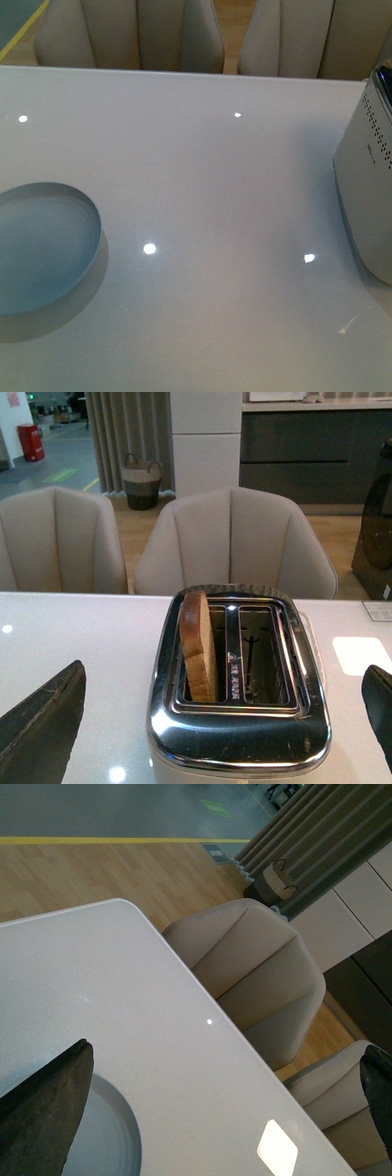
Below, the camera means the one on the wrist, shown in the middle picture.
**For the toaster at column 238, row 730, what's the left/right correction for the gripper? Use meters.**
Around 0.025 meters right.

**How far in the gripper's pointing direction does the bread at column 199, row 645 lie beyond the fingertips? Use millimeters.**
About 161 millimeters, forward only.

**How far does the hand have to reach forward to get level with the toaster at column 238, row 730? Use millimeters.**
I'd say 98 millimeters.

